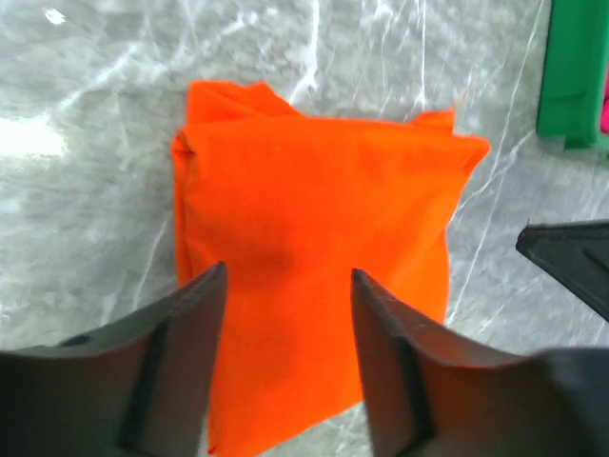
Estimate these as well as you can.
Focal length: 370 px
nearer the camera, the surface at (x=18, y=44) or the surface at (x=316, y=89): The surface at (x=18, y=44).
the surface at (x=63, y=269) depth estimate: 18.9 centimeters.
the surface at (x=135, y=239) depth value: 20.5 centimeters.
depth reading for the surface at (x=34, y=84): 17.3 centimeters.
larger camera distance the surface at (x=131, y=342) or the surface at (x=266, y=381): The surface at (x=266, y=381).
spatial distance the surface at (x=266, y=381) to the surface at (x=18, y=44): 21.1 centimeters.
